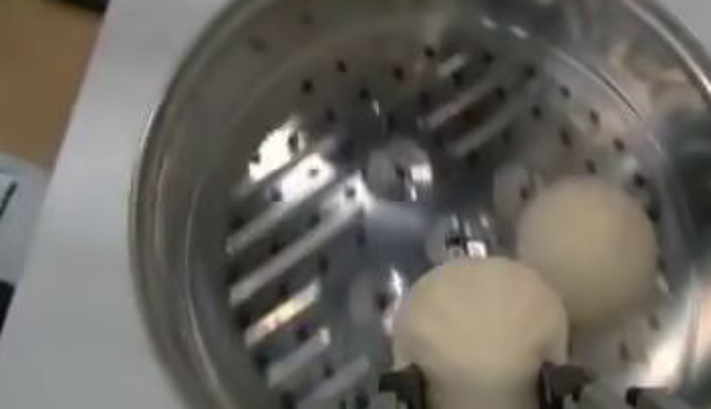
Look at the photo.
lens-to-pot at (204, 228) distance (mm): 330
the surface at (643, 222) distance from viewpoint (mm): 305
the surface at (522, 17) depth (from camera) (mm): 354
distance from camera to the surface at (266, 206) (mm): 352
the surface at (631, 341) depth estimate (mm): 315
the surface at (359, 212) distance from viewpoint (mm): 352
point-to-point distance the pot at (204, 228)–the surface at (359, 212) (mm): 77
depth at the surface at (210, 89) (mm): 325
